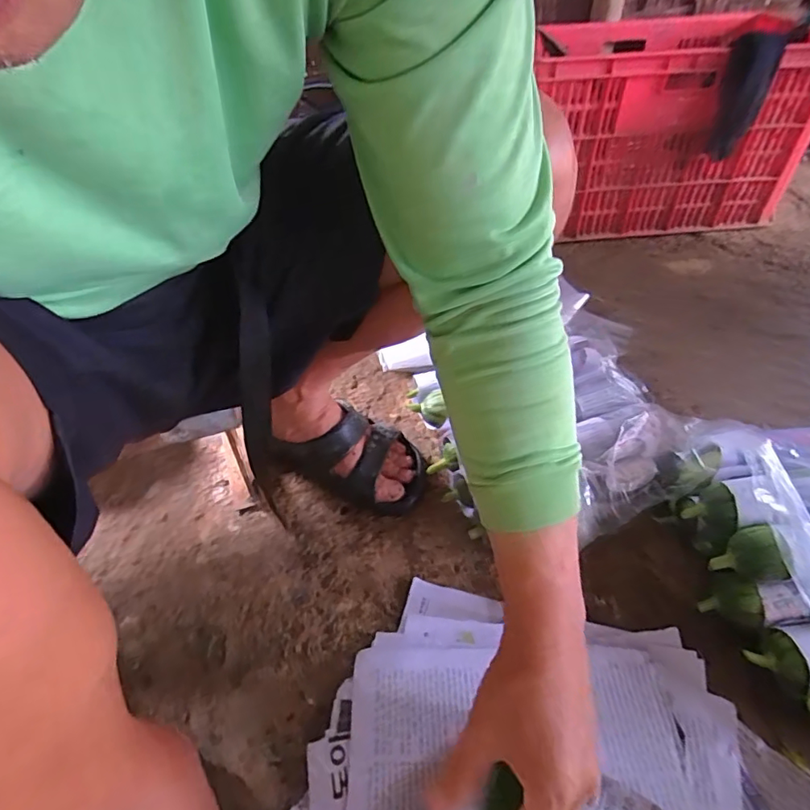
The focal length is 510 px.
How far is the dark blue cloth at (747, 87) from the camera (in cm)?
97.2
